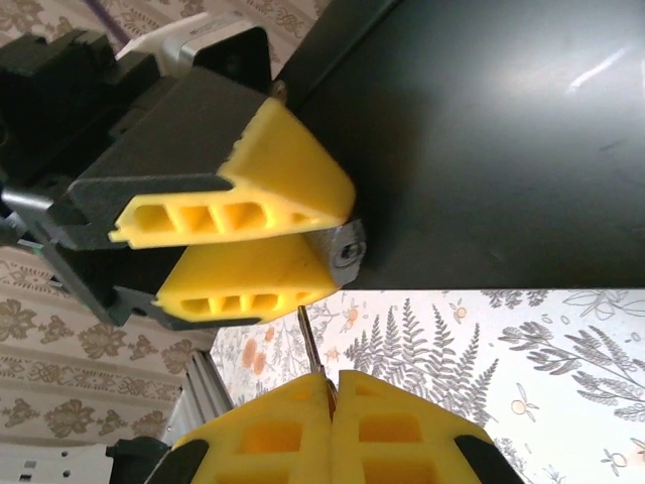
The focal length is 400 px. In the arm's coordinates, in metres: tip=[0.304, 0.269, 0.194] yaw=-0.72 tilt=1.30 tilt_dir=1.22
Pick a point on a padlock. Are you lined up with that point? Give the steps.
Padlock: at (344, 251)
Spot straight below the gripper: (644, 465)
Offset right in the image ≈ 0.001 m
Offset up in the image ≈ 0.043 m
Image right, in the arm's axes = (cos(yaw), sin(yaw)) = (cos(-0.72), sin(-0.72)) = (0.752, -0.659)
Image up, in the arm's axes = (-sin(yaw), cos(yaw)) = (0.659, 0.752)
Move = offset right * image right + offset up * image up = 0.001 * (0.752, -0.659) + 0.043 * (0.659, 0.752) = (0.029, 0.032) m
New position = tip + move = (0.304, 0.269) + (0.029, 0.032) = (0.333, 0.301) m
Length of the move = sqrt(0.029^2 + 0.032^2) = 0.043 m
Lined up (within 0.02 m)? 0.043 >= 0.02, so no
